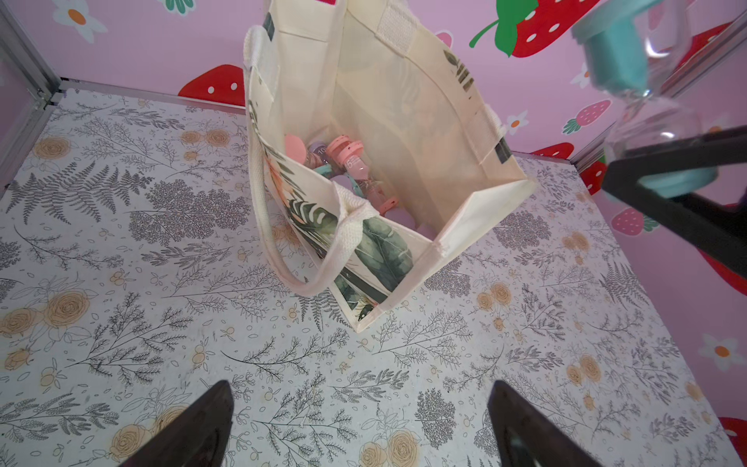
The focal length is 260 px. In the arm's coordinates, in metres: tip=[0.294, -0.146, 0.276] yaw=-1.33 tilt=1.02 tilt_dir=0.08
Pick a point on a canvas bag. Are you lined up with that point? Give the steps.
Canvas bag: pixel (348, 70)
Going straight down, the gripper lands at: (309, 399)
Error right in the picture ≈ 0.000 m
Error up in the picture ≈ 0.349 m
Picture right, in the arm's axes = (cos(yaw), sin(yaw)) = (cos(-1.33), sin(-1.33)) = (0.238, -0.971)
Picture up, in the arm's axes = (-sin(yaw), cos(yaw)) = (0.971, 0.238)
Move = error right · picture right + error up · picture up = 0.000 · (0.238, -0.971) + 0.349 · (0.971, 0.238) = (0.339, 0.083) m
Target = tip + move = (0.294, -0.146) + (0.339, 0.083) = (0.633, -0.063) m
Distance to move = √(0.339² + 0.083²) = 0.349 m
Lined up (within 0.02 m)? 0.349 ≥ 0.02, so no
